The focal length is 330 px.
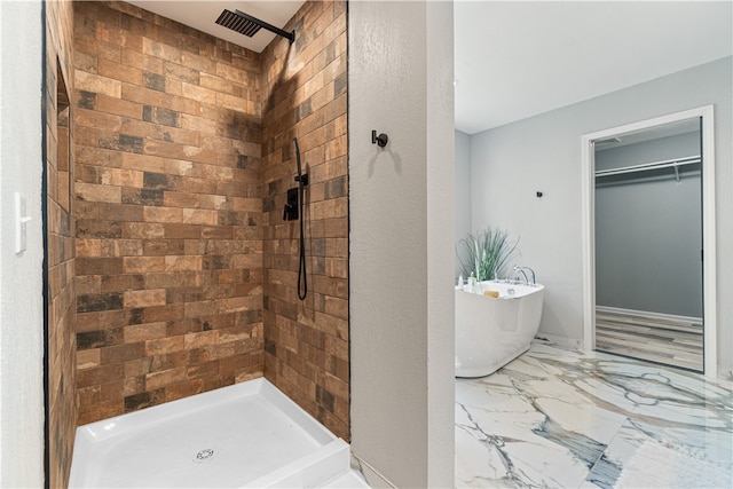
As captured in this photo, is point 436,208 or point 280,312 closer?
point 436,208

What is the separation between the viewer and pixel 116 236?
204 centimetres

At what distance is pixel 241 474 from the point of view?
5.44ft

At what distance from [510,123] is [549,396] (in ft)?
10.6

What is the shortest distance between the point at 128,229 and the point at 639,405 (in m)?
3.66

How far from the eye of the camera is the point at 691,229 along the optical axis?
475 centimetres

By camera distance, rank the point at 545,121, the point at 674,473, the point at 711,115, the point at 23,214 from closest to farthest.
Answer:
the point at 23,214
the point at 674,473
the point at 711,115
the point at 545,121

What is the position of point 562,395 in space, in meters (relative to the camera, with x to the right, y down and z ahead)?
(1.50, 1.15, 2.54)

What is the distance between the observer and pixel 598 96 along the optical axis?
3.49 meters

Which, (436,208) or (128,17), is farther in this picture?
(128,17)

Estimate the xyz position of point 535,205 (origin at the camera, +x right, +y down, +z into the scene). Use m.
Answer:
(2.03, -0.47, 4.00)

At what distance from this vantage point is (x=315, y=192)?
198 centimetres

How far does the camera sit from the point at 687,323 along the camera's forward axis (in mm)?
4633

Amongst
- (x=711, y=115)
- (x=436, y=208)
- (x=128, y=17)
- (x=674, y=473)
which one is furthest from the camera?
(x=711, y=115)

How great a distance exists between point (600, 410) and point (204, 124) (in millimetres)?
3420

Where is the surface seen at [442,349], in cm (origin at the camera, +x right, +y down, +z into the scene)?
(32, 44, 140)

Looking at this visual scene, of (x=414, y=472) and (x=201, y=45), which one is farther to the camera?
(x=201, y=45)

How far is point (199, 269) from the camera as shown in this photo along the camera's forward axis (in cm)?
234

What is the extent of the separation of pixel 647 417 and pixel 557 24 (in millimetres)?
2754

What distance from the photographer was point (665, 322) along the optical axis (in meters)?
4.75

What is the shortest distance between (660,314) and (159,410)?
251 inches

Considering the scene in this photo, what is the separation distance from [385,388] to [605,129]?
3.56 meters

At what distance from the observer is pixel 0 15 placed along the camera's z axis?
0.52 meters
